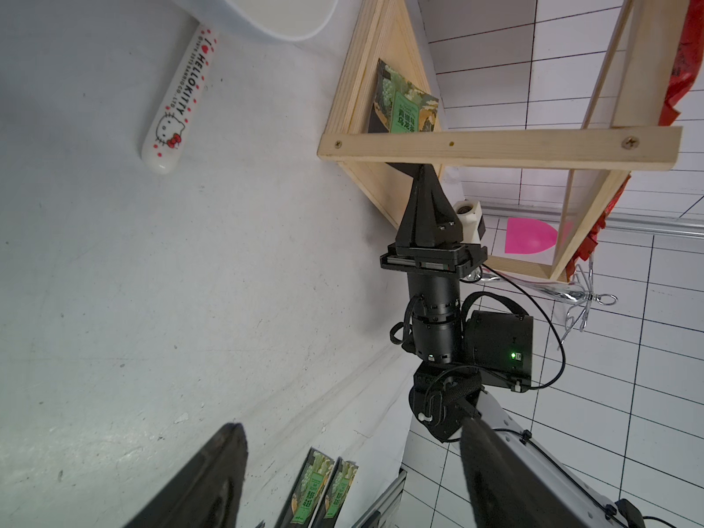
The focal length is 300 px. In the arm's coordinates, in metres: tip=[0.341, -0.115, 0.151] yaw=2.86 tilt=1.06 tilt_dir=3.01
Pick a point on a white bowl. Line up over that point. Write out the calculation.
White bowl: pixel (300, 26)
Going straight down, the gripper lands at: (129, 324)
Error right in the picture ~ 0.081 m
Error up in the picture ~ 0.137 m
Picture right, in the arm's axes = (cos(yaw), sin(yaw)) = (cos(2.86), sin(2.86)) = (-0.961, 0.278)
Picture up, in the arm's axes = (-sin(yaw), cos(yaw)) = (-0.278, -0.961)
Move = error right * picture right + error up * picture up = 0.081 * (-0.961, 0.278) + 0.137 * (-0.278, -0.961) = (-0.116, -0.109) m
Target = tip + move = (0.341, -0.115) + (-0.116, -0.109) = (0.225, -0.224) m
Distance to move = sqrt((-0.116)**2 + (-0.109)**2) = 0.159 m
Lined up to begin with (within 0.02 m)? 0.159 >= 0.02, so no
